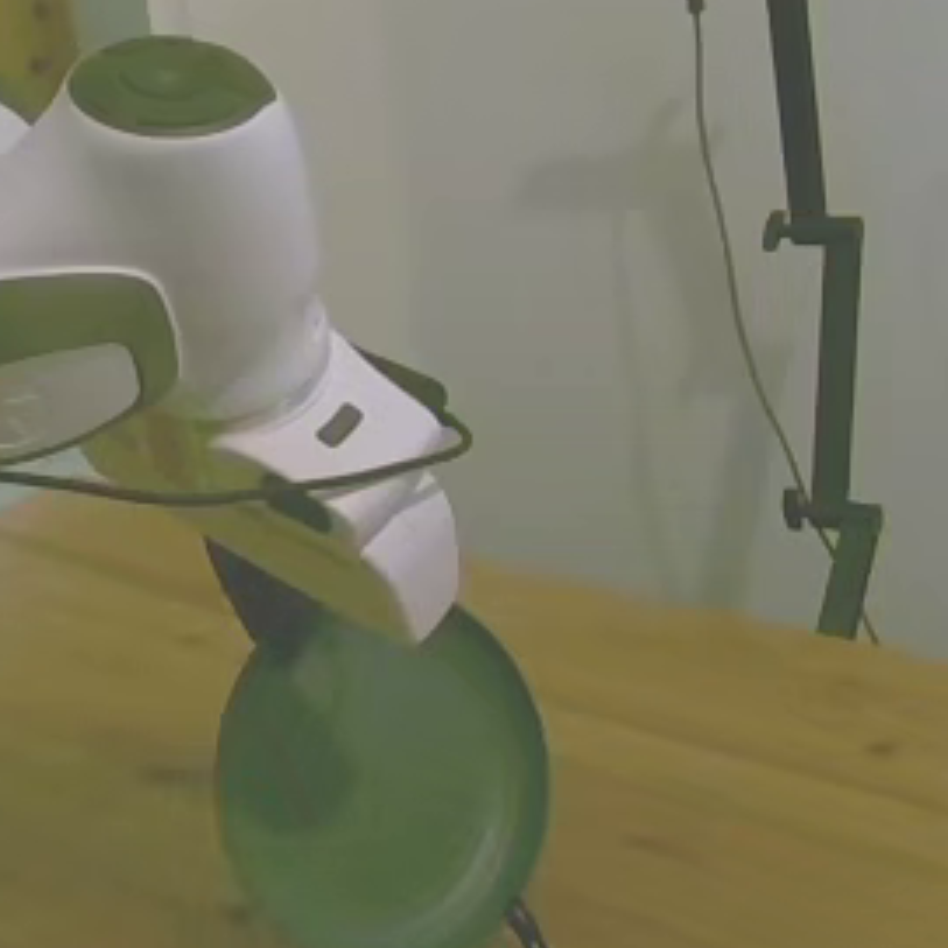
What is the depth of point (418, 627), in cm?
57.2
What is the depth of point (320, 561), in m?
0.59
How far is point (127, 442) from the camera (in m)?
0.64
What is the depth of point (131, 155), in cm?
45.2
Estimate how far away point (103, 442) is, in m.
0.65
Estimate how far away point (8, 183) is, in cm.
46.7
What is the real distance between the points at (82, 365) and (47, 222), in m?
0.05
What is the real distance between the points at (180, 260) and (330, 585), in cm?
18.8
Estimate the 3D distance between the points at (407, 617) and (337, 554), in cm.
3.9
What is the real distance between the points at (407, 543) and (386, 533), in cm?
1.1
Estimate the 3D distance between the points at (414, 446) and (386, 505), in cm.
2.7
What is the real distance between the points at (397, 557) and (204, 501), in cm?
11.1
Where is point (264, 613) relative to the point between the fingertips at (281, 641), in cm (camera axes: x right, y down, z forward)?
-0.9, -1.6, -0.6
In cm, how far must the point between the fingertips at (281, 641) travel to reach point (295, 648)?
3.3
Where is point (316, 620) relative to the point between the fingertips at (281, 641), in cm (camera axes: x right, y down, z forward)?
1.7, -1.7, -2.9
